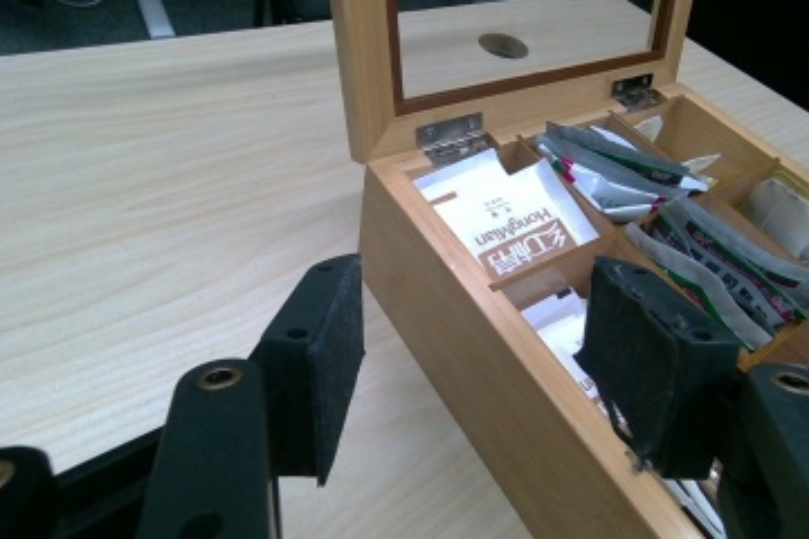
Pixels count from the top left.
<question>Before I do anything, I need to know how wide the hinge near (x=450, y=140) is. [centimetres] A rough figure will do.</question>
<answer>about 2 centimetres</answer>
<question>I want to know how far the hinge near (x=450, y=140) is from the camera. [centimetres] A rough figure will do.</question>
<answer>about 23 centimetres</answer>
